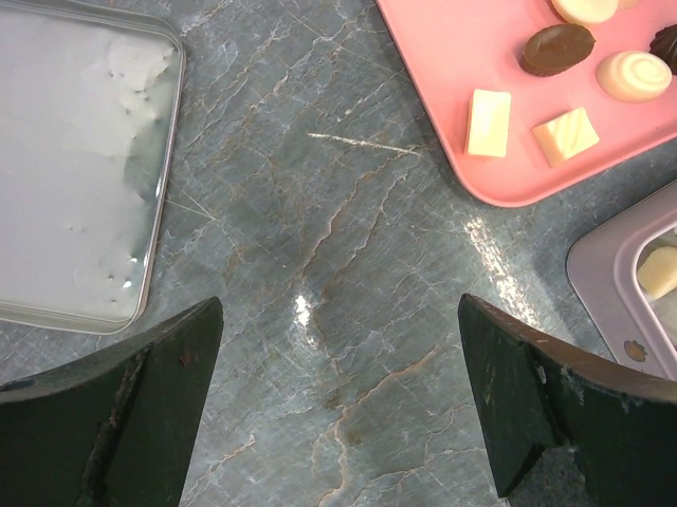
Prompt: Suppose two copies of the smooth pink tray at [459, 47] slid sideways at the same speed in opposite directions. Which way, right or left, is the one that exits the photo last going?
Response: Left

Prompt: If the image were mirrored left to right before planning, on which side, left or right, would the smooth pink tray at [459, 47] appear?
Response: Left

